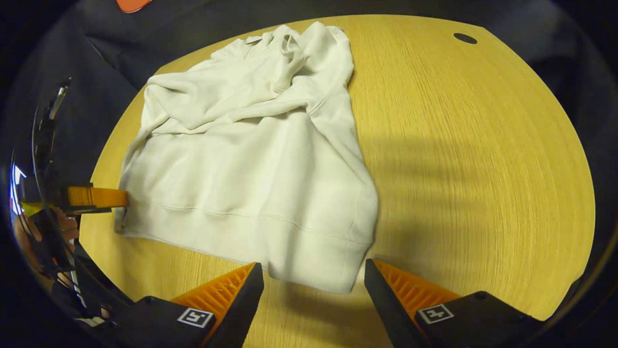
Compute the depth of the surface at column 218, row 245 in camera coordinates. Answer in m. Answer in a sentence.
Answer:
The distance from the camera to the surface at column 218, row 245 is 0.193 meters.
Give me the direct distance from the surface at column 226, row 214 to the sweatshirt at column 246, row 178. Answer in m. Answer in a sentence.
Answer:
Measured point to point, the surface at column 226, row 214 and the sweatshirt at column 246, row 178 are 0.048 meters apart.
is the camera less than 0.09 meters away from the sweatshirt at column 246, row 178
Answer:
No
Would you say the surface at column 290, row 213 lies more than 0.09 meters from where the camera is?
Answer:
Yes
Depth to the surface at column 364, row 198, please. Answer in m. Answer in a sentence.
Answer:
The estimated depth of the surface at column 364, row 198 from the camera is 0.181 meters.
